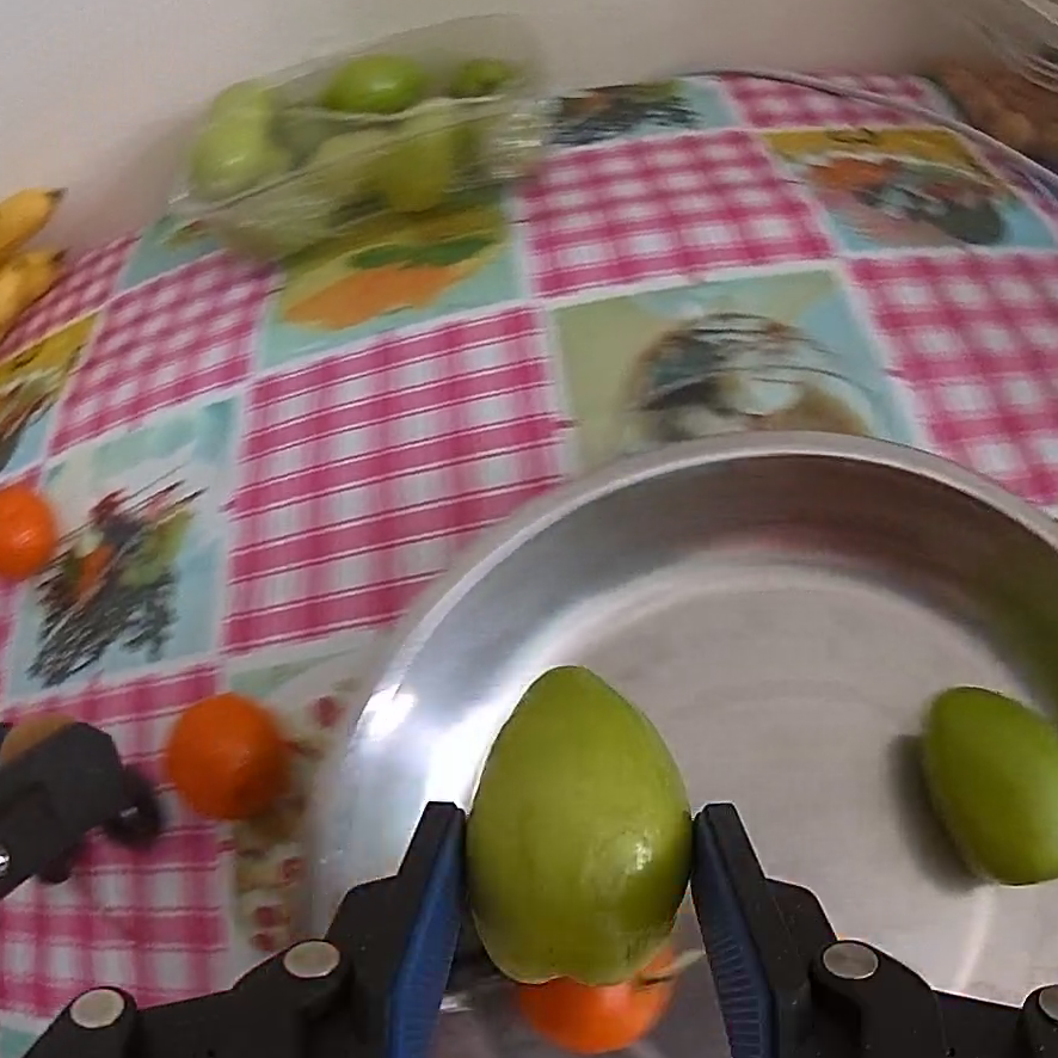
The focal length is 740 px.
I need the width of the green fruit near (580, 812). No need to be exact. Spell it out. three centimetres
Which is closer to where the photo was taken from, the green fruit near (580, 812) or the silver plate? the green fruit
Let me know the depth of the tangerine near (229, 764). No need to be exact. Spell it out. eighteen centimetres
